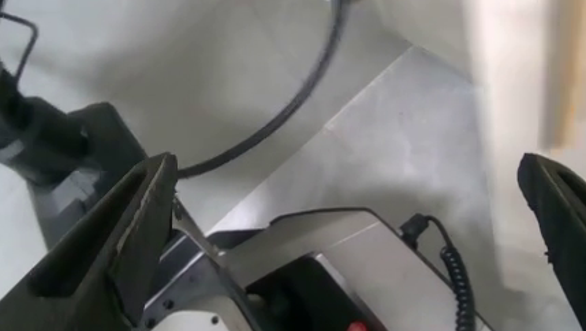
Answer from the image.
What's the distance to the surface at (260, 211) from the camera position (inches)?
about 38.6 inches
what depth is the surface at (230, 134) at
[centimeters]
about 87.1 centimeters
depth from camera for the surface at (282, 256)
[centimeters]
about 72.1 centimeters
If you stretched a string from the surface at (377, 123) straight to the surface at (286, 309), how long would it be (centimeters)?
about 44.9 centimeters
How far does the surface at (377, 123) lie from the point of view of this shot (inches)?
about 36.6 inches
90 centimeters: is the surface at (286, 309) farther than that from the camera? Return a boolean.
false
